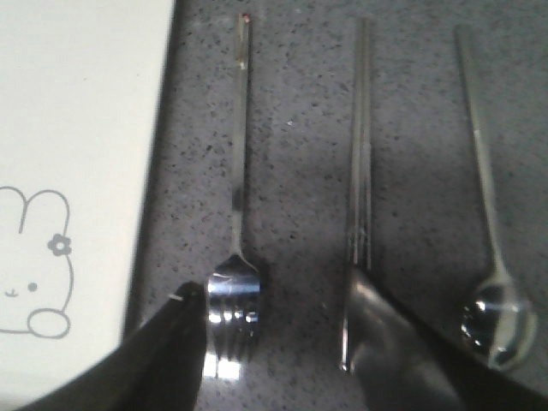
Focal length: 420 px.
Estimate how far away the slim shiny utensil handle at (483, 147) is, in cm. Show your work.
Real span ≈ 13.9 cm
Opposite edges: (463, 25), (504, 271)
Span in the image = √((504 − 463)² + (271 − 25)²) = 249 px
Depth = focal length × real span / span in the image = 420 × 13.9 / 249 = 23.4 cm
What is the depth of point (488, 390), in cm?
6.5
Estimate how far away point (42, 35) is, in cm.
23.6
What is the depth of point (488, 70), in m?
0.238
